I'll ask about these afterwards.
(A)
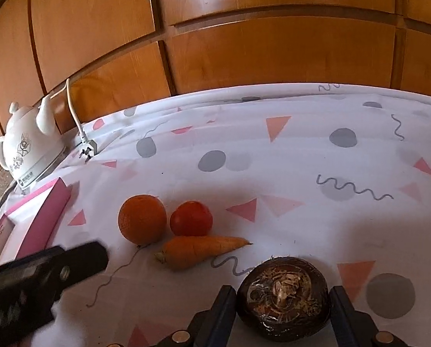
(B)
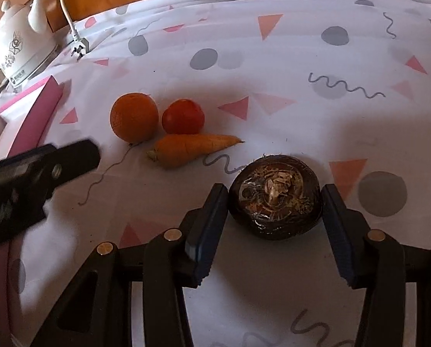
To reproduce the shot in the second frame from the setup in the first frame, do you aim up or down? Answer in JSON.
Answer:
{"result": "down"}
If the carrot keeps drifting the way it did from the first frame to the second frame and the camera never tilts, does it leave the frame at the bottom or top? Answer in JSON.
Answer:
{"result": "top"}
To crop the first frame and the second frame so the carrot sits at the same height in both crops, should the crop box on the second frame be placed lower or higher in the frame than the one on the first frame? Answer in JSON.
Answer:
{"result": "higher"}
